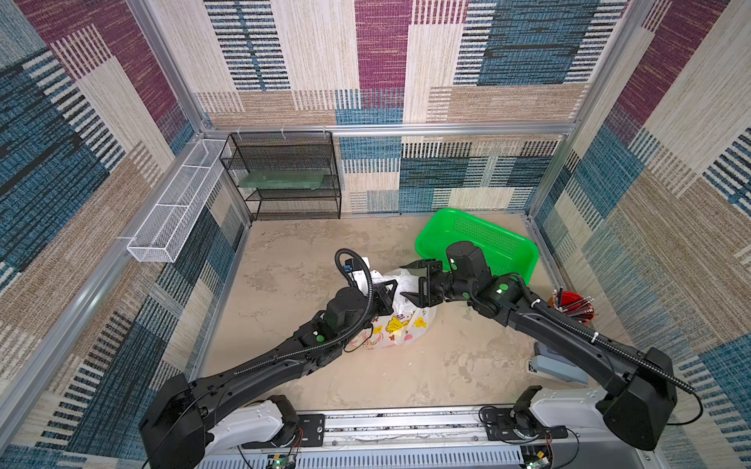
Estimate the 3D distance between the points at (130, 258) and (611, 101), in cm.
128.4
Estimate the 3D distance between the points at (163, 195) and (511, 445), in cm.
106.4
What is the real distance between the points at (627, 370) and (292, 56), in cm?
97.4
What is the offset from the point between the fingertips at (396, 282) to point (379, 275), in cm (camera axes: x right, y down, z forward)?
-4.2, -2.0, -1.5
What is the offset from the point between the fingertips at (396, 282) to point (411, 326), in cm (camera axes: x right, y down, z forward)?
4.7, 13.2, 7.7
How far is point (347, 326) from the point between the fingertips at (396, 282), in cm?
21.3
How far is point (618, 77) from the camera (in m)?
0.815
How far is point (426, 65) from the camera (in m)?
0.827
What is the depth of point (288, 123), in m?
0.953
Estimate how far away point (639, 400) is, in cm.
38.7
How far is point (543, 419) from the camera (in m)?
0.624
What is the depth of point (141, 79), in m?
0.719
